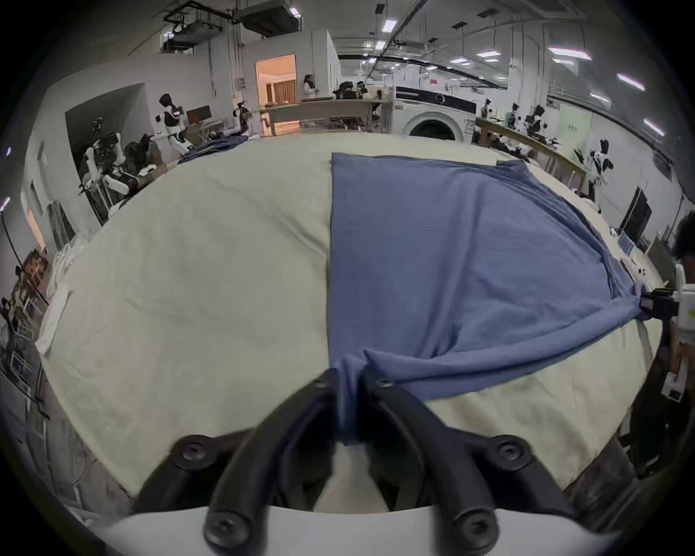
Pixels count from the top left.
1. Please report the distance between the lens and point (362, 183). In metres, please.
0.294 metres from the camera.
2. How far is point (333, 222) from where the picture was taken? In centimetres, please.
It's about 22.9 centimetres away.
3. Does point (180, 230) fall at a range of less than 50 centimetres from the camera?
Yep
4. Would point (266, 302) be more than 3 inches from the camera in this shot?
Yep
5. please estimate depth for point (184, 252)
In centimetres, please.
Close to 19.7 centimetres.
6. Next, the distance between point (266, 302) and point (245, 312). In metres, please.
roughly 0.020 metres
